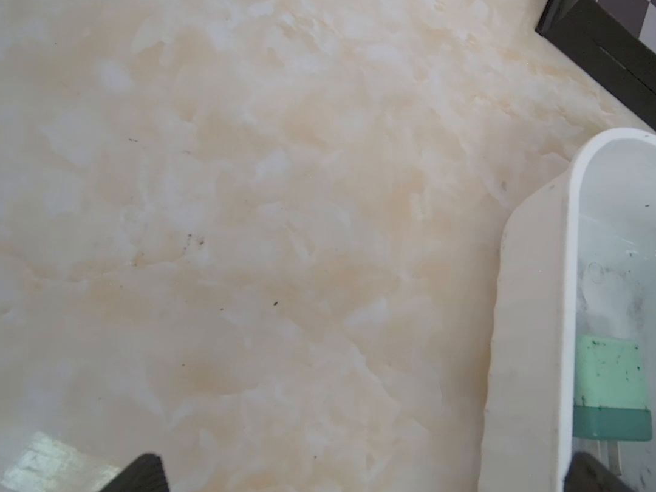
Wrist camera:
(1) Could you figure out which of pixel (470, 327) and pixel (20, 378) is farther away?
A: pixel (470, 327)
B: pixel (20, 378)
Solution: A
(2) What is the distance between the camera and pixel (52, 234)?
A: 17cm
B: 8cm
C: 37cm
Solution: A
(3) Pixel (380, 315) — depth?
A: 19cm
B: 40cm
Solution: A
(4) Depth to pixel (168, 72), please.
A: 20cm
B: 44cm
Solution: A
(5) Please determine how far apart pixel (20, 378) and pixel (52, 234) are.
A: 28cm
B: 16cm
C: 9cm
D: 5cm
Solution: D
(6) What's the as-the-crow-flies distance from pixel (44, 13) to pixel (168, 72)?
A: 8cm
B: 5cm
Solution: B
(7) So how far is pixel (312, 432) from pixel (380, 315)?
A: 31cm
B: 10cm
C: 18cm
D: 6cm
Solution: D
